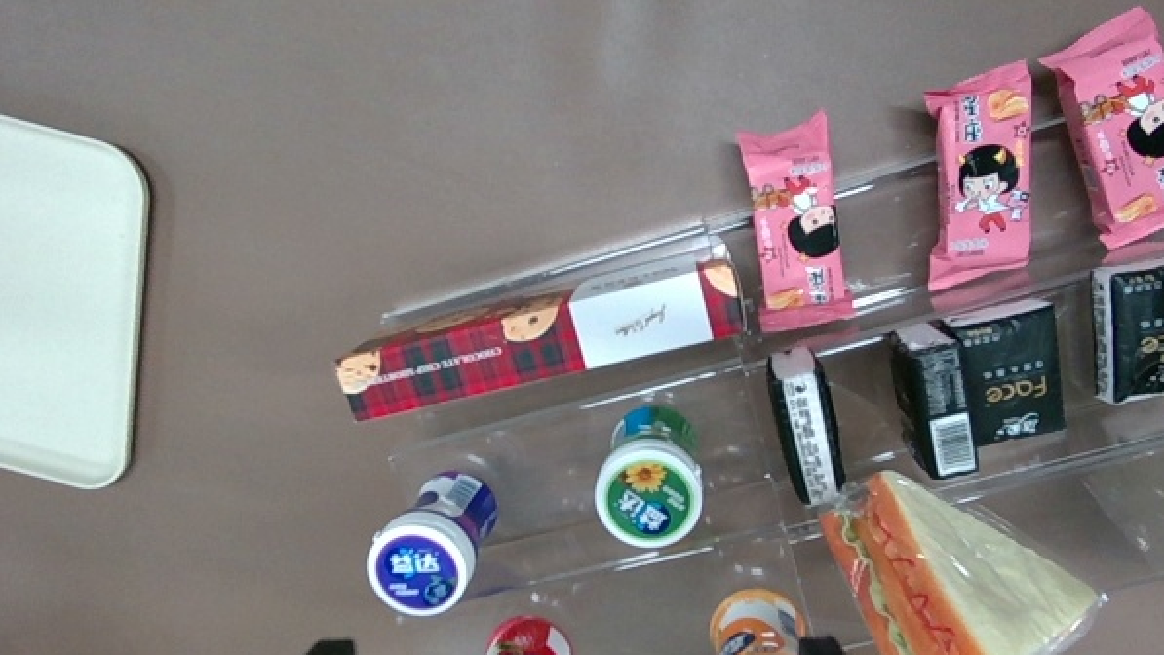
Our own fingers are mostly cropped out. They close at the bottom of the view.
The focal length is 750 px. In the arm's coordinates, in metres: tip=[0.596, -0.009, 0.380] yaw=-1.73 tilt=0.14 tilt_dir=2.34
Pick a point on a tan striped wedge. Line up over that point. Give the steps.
Tan striped wedge: pixel (952, 591)
Spot straight below the gripper: (668, 328)
Error right in the image ≈ 0.131 m
Error up in the image ≈ -0.076 m
Image right, in the arm's axes = (cos(yaw), sin(yaw)) = (cos(-1.73), sin(-1.73)) = (-0.159, -0.987)
Image up, in the arm's axes = (-sin(yaw), cos(yaw)) = (0.987, -0.159)
Move = error right * image right + error up * image up = 0.131 * (-0.159, -0.987) + (-0.076) * (0.987, -0.159) = (-0.096, -0.117) m
New position = tip + move = (0.596, -0.009) + (-0.096, -0.117) = (0.500, -0.126) m
Length of the move = sqrt((-0.096)^2 + (-0.117)^2) = 0.151 m
Lined up to begin with (within 0.02 m)? 0.151 >= 0.02, so no
